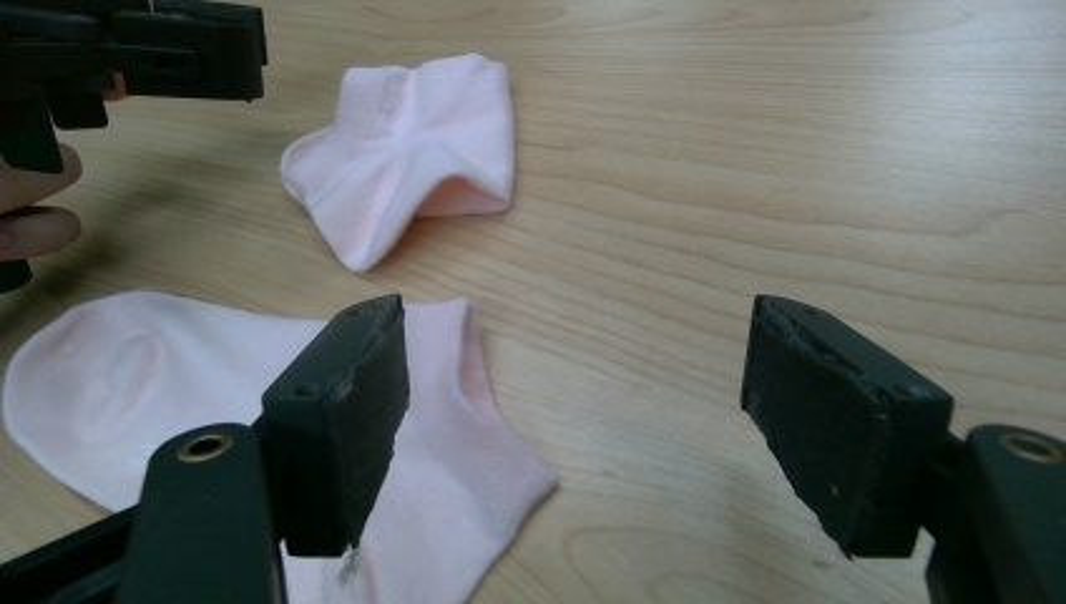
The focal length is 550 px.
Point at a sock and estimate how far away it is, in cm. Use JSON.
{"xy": [408, 157], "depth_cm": 21.0}
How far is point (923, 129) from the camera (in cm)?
17.4
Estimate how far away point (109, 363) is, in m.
0.195
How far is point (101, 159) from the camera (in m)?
0.305
